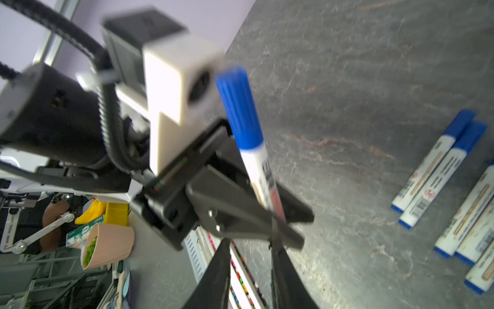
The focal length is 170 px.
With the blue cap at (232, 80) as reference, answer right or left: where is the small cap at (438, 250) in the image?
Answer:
right
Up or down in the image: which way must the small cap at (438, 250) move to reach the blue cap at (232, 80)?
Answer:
up
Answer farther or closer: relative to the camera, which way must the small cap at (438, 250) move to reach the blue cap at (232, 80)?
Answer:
closer
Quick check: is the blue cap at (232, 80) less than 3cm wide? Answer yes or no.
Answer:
yes
